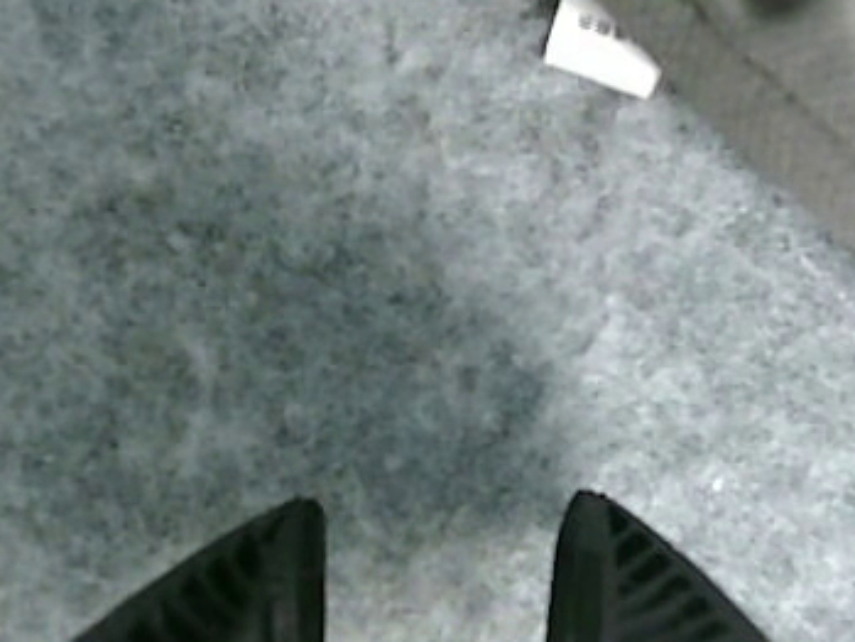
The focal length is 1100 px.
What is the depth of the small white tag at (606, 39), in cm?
14.0
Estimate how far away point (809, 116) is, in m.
0.132
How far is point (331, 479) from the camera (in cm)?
13.1
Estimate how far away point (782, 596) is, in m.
0.135
